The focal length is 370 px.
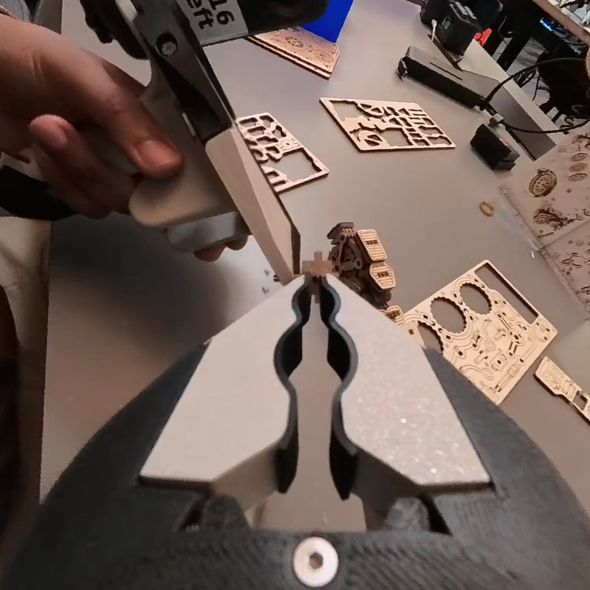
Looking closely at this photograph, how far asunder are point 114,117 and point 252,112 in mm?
234

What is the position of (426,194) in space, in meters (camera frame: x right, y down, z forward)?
(0.140, -0.106, 0.381)

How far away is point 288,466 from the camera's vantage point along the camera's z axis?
0.074 m

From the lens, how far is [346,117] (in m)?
0.423

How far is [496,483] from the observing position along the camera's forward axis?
0.198 ft

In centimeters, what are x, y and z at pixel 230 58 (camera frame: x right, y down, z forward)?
(-6.8, -25.6, 41.3)

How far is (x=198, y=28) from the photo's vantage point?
8.44 inches

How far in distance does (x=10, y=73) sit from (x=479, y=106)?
620 millimetres

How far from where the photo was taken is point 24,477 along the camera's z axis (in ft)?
0.626

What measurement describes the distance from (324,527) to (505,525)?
0.145 metres

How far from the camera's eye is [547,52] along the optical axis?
1.836 m

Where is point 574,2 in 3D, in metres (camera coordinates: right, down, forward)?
(1.239, -1.293, 1.592)

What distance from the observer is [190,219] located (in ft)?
0.532

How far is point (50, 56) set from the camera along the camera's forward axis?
169mm

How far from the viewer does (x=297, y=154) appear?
0.351m
